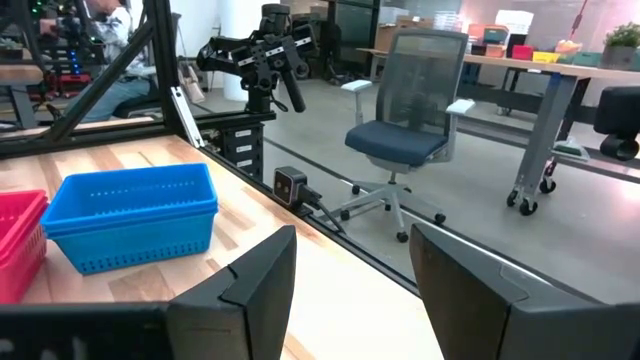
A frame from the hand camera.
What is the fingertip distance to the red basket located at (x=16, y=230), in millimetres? The Euclidean distance from the gripper fingertips to the red basket located at (x=16, y=230) is 318 mm.
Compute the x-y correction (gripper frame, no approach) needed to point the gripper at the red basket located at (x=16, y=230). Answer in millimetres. To center the red basket located at (x=16, y=230) on the tool axis, the gripper moves 272 mm to the left and 75 mm down.
